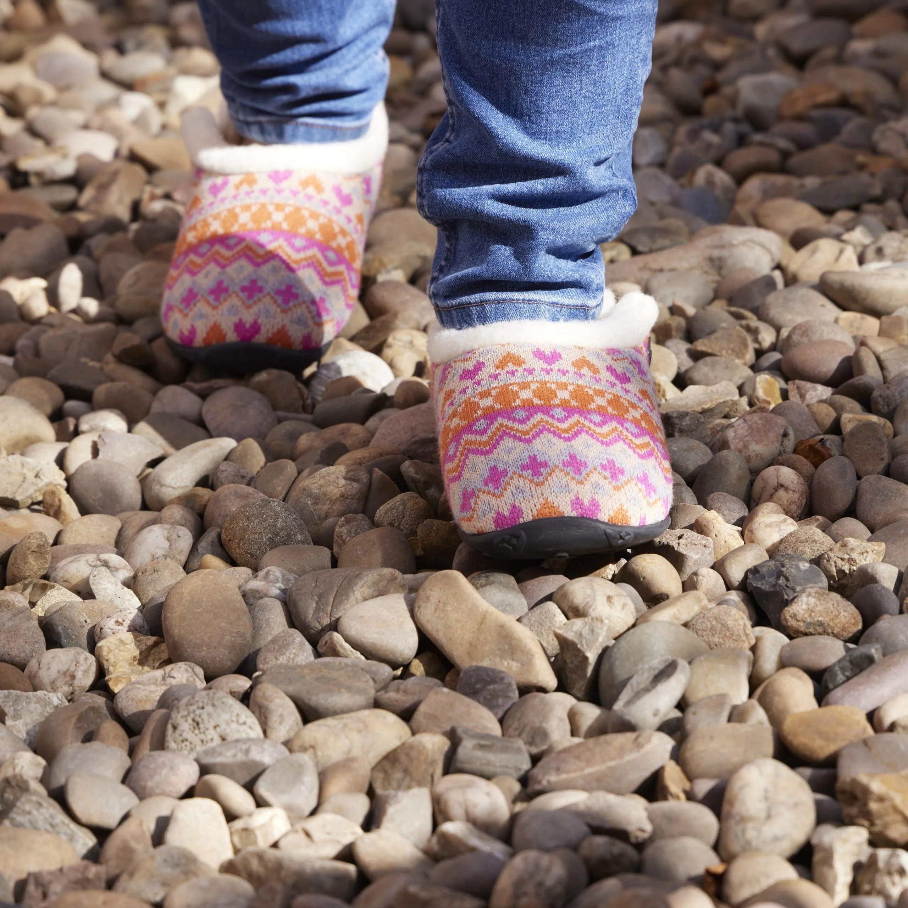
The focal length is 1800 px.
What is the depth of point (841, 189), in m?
1.171
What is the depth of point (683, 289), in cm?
102.8
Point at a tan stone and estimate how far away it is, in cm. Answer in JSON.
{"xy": [484, 634], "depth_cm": 70.2}
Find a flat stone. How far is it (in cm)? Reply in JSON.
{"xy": [602, 764], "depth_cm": 63.2}
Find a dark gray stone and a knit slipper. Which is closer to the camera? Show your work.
Dark gray stone: pixel (782, 583), depth ≈ 71.4 cm
Knit slipper: pixel (270, 246), depth ≈ 96.7 cm
Compare the depths: 71.4 < 96.7
Closer to the camera: dark gray stone
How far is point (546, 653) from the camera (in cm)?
70.7
